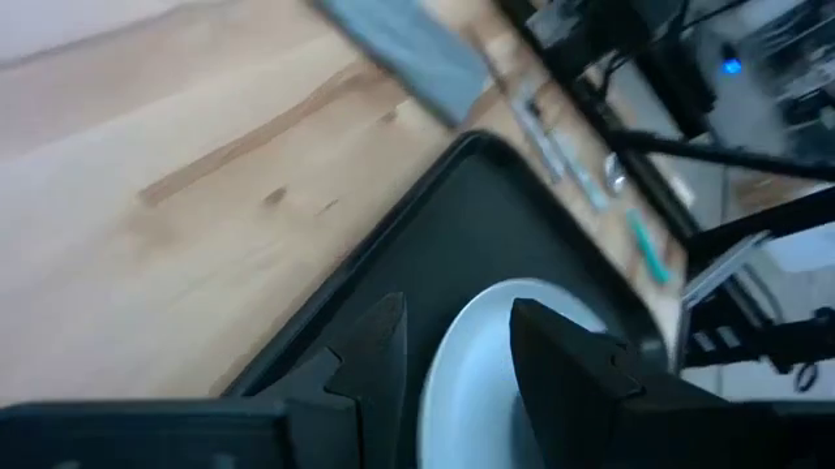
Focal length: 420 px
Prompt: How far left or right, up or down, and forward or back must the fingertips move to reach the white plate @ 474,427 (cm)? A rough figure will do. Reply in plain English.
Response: That's 3 cm right, 18 cm down and 15 cm forward.

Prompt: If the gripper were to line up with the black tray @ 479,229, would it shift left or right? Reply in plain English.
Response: Easy: right.

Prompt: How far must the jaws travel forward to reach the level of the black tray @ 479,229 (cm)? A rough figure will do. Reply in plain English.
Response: It's 28 cm.

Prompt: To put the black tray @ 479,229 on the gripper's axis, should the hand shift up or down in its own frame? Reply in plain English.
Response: To aim directly at the black tray @ 479,229, the end effector must shift, in its own frame, down.

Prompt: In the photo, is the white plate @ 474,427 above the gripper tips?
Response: No.

